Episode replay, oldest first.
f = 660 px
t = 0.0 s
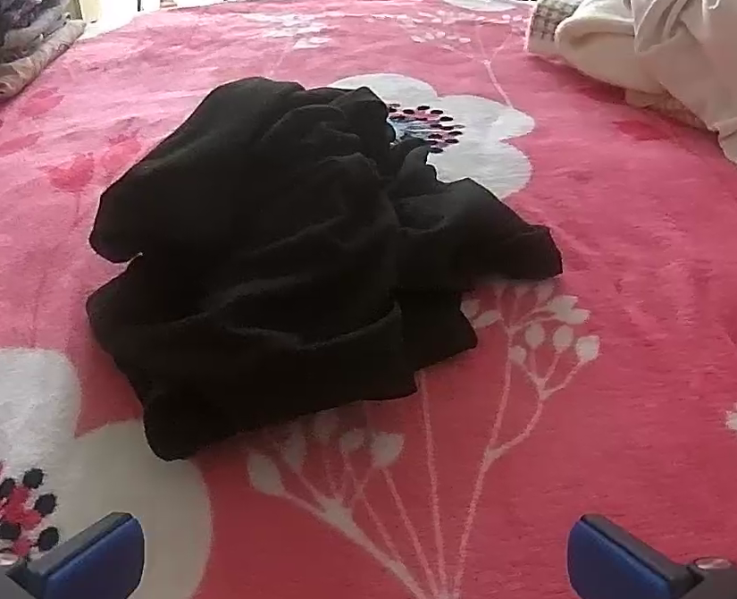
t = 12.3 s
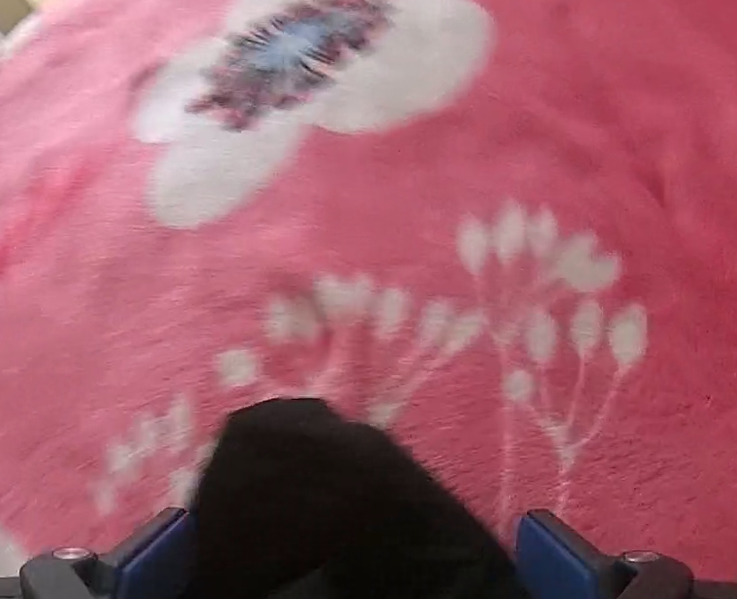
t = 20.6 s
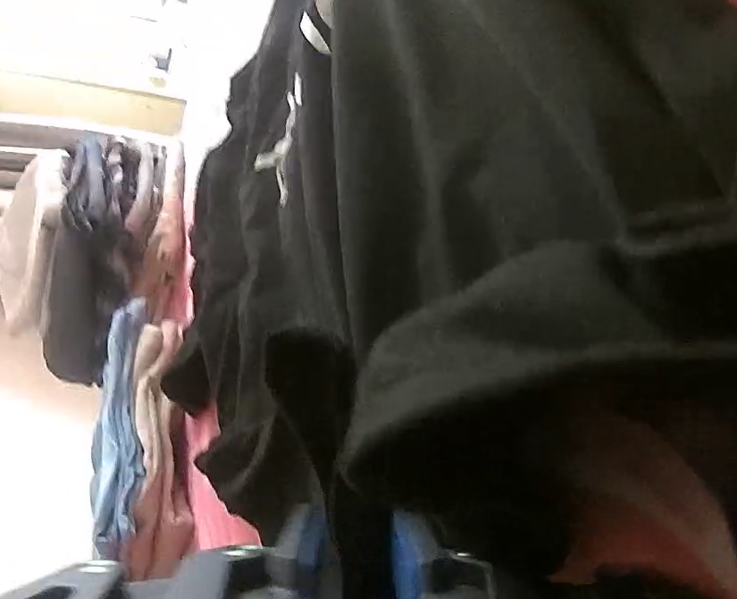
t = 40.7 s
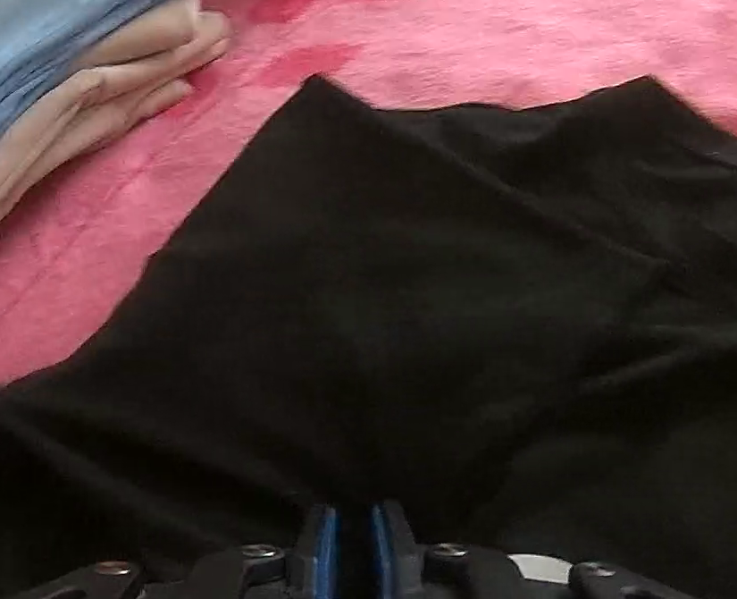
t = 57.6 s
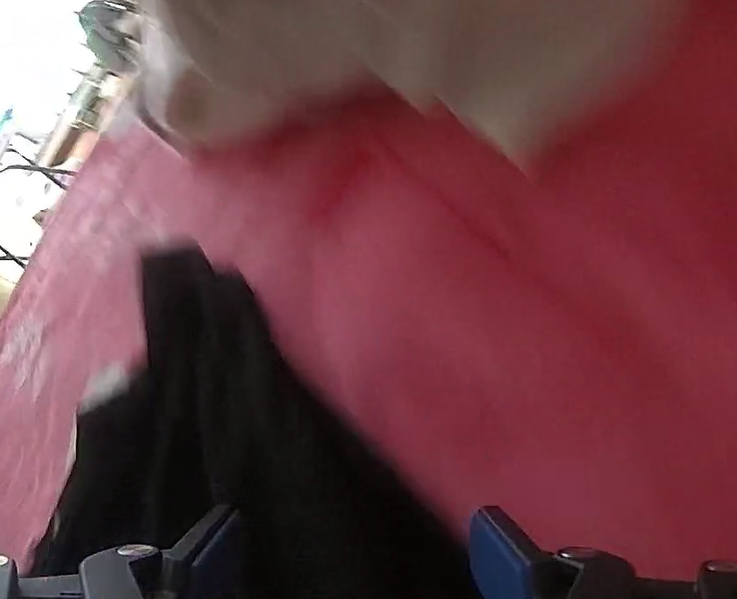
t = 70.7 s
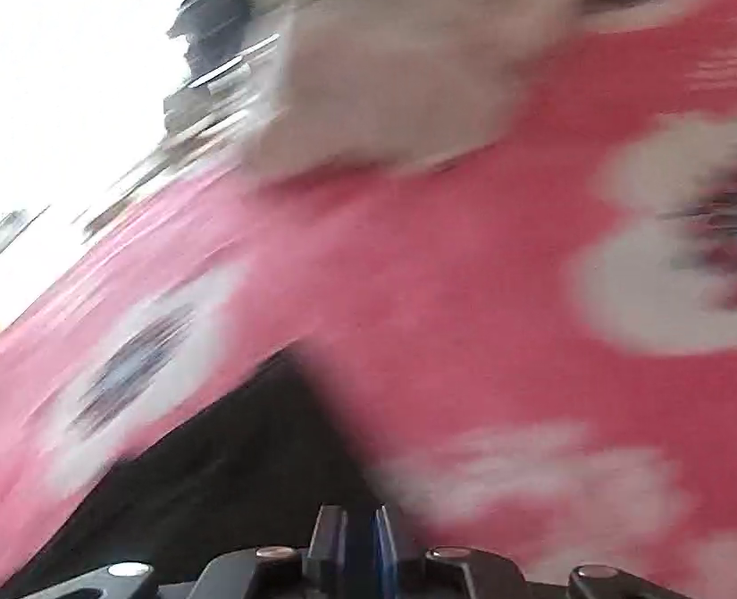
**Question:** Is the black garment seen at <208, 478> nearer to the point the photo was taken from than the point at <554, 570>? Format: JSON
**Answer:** {"result": false}

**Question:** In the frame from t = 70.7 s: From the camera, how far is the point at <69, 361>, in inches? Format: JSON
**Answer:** {"result_in": 24.0}

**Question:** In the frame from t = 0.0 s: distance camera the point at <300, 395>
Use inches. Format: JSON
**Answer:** {"result_in": 9.1}

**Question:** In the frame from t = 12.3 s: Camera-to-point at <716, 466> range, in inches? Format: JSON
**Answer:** {"result_in": 5.3}

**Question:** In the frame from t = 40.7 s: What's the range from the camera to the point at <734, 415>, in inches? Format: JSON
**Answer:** {"result_in": 5.9}

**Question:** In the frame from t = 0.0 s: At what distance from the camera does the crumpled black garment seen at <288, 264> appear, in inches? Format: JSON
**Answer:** {"result_in": 9.0}

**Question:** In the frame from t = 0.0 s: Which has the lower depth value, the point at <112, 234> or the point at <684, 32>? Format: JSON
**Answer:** {"result": "point at <112, 234>"}

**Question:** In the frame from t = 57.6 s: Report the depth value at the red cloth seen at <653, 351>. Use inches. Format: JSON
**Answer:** {"result_in": 6.0}

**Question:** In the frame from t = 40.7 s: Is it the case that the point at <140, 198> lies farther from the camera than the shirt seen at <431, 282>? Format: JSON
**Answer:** {"result": true}

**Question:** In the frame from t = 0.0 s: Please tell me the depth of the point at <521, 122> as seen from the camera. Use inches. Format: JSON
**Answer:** {"result_in": 18.6}

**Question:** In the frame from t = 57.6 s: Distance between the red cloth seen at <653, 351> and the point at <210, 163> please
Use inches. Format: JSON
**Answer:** {"result_in": 12.1}

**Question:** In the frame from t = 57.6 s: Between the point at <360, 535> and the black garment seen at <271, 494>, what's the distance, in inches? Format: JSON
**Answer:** {"result_in": 1.7}

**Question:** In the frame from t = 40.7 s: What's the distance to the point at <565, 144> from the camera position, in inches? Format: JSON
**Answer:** {"result_in": 9.0}

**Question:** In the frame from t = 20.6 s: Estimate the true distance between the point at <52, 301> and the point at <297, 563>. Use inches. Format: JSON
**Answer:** {"result_in": 27.9}

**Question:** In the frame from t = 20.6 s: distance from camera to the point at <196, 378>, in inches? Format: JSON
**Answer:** {"result_in": 16.4}

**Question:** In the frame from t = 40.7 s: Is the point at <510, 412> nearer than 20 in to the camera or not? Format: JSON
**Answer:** {"result": true}

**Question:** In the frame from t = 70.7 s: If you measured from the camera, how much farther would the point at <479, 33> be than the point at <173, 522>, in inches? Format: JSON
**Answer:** {"result_in": 5.3}

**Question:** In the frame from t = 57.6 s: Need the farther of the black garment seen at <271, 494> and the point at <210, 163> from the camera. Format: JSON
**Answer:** {"result": "point at <210, 163>"}

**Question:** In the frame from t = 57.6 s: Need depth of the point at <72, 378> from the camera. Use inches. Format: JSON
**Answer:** {"result_in": 17.2}

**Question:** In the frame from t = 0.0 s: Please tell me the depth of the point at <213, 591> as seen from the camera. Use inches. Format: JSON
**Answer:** {"result_in": 7.6}

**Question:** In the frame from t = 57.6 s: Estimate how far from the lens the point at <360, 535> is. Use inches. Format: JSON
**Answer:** {"result_in": 7.5}

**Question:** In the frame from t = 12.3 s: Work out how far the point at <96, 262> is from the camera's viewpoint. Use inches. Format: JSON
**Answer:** {"result_in": 11.5}

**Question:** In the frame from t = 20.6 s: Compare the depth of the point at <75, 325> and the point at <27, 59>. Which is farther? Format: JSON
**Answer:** {"result": "point at <27, 59>"}

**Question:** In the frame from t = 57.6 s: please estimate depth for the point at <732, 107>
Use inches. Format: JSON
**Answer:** {"result_in": 6.2}

